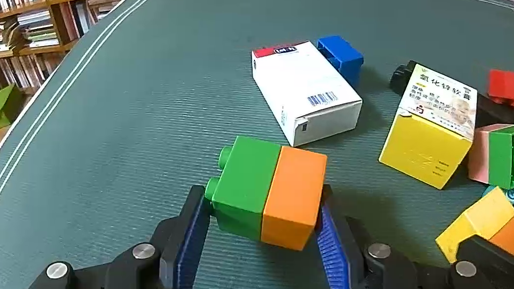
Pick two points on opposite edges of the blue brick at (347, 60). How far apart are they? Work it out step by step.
True size ≈ 3.7 cm
Edge pixels: (326, 36), (360, 74)
Apparent size = √((360 − 326)² + (74 − 36)²) = 51 px
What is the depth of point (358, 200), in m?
0.153
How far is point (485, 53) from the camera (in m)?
0.269
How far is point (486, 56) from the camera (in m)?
0.264
